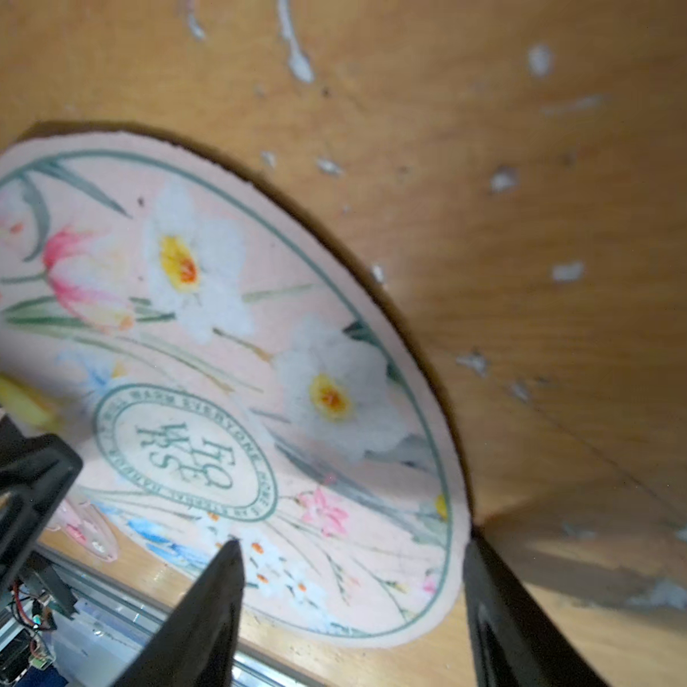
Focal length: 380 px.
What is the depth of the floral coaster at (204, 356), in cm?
10.1
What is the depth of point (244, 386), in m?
0.101
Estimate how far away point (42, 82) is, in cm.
8.5
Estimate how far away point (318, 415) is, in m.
0.094
